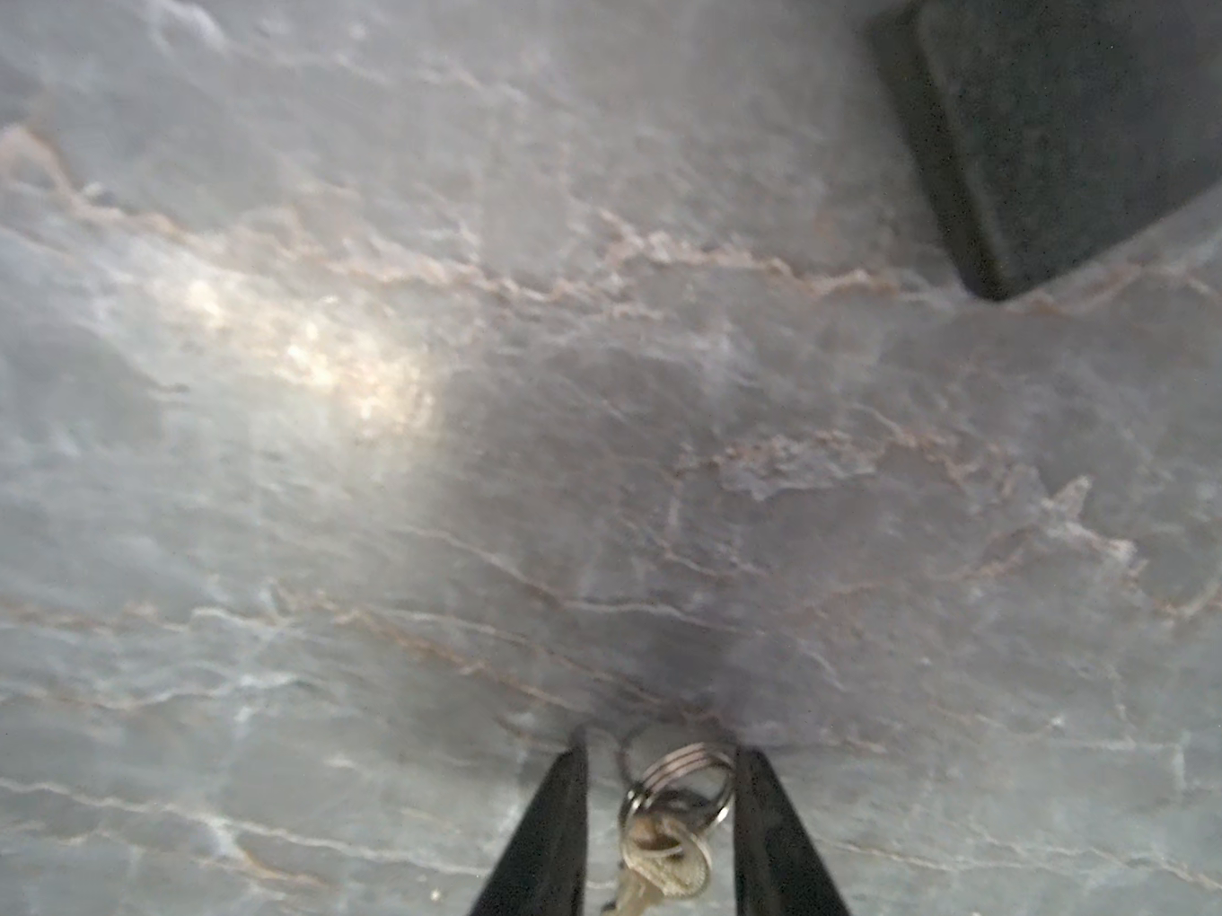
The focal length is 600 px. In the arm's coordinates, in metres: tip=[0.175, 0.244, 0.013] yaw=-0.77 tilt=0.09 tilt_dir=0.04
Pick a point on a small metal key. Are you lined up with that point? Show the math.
Small metal key: pixel (664, 856)
Going straight down, the gripper lands at: (651, 763)
Offset right in the image ~ 0.003 m
Offset up in the image ~ -0.018 m
Image right, in the arm's axes = (cos(yaw), sin(yaw)) = (cos(-0.77), sin(-0.77)) = (0.718, -0.696)
Image up, in the arm's axes = (-sin(yaw), cos(yaw)) = (0.696, 0.718)
Move = offset right * image right + offset up * image up = 0.003 * (0.718, -0.696) + (-0.018) * (0.696, 0.718) = (-0.010, -0.015) m
Target = tip + move = (0.175, 0.244) + (-0.010, -0.015) = (0.165, 0.229) m
Length of the move = sqrt((-0.010)**2 + (-0.015)**2) = 0.018 m
Lined up (within 0.02 m)? 0.018 < 0.02, so yes
